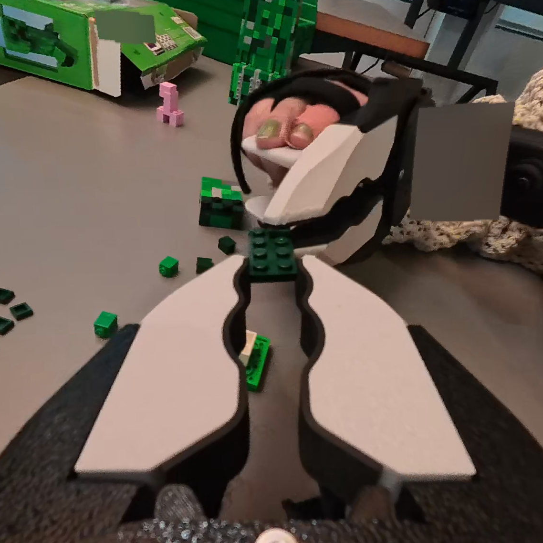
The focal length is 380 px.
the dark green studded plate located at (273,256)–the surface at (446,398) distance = 7.7 cm
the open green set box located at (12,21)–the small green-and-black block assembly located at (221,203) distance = 34.6 cm
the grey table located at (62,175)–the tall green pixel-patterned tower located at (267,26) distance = 33.0 cm
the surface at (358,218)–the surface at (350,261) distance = 2.6 cm
